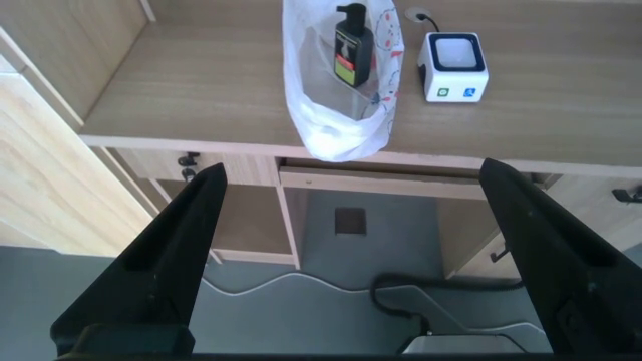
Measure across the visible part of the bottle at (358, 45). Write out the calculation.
Real span ≈ 6.2 cm
Endpoints: (335, 45), (372, 46)
Span in pixels = √((372 - 335)² + (46 - 45)²) = 37 px
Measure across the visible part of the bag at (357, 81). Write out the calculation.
Real span ≈ 17.4 cm
Endpoints: (284, 81), (399, 81)
Span in pixels = 399 - 284 = 115 px
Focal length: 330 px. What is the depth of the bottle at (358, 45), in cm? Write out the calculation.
Depth = focal length · real span / span in pixels = 330 · 6.2 / 37 = 55.3 cm
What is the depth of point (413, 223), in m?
1.220
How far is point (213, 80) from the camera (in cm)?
59.5
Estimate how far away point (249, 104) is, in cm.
56.1
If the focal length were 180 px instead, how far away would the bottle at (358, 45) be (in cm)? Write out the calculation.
Depth = focal length · real span / span in pixels = 180 · 6.2 / 37 = 30.2 cm
